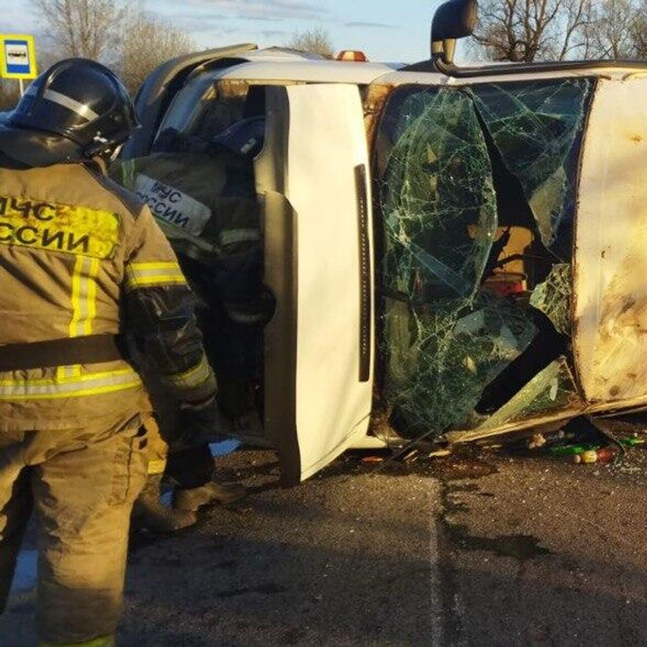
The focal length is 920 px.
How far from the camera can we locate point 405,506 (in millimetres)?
3908

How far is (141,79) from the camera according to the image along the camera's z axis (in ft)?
116

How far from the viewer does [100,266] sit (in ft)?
8.22

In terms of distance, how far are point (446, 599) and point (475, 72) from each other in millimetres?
2152

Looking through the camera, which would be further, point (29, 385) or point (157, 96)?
point (157, 96)

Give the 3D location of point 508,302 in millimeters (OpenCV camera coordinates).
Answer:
(810, -94, 4016)

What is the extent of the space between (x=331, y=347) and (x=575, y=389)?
1196 millimetres

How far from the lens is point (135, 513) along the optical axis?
12.5 feet

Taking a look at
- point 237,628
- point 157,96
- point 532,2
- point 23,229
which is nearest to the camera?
point 23,229

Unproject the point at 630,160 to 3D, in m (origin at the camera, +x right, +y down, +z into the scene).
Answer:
(1.26, -0.67, 3.78)

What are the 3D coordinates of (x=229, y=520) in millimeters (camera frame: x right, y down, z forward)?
(-396, 833, 3877)

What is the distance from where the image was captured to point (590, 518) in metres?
3.75

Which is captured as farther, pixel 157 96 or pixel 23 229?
pixel 157 96

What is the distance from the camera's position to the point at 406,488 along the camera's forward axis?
4.08 meters

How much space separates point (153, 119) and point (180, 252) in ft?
4.03

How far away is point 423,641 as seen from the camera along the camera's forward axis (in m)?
2.98

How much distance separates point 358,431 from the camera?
3.76 metres

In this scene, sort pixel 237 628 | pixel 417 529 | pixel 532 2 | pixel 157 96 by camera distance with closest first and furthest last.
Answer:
pixel 237 628, pixel 417 529, pixel 157 96, pixel 532 2

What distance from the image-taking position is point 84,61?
273cm

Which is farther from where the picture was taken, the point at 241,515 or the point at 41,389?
the point at 241,515

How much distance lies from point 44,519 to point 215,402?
91 centimetres

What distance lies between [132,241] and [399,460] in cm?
214

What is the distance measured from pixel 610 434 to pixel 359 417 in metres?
1.46
